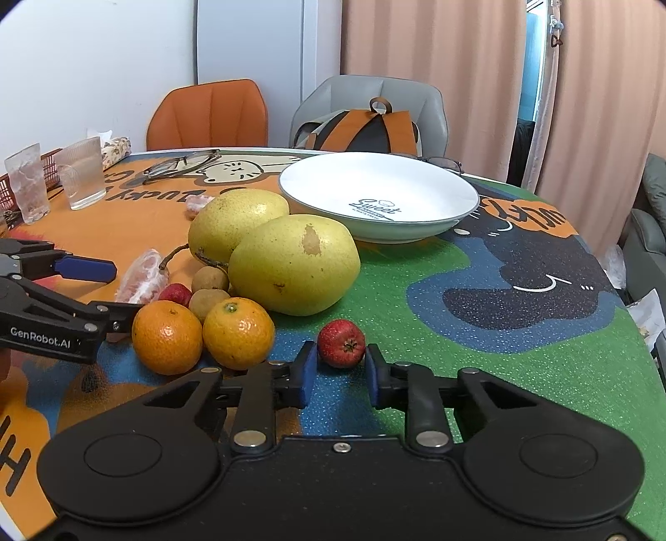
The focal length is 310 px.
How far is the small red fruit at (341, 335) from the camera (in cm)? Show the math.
True size ≈ 2.4 cm
Edges: (341, 318), (341, 368)
Apparent size = 368 − 318 = 50 px
Distance from the camera = focal length × true size / apparent size = 310 × 2.4 / 50 = 14.9 cm
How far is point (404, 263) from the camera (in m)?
0.250
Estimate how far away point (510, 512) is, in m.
0.033
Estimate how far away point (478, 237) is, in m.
0.296
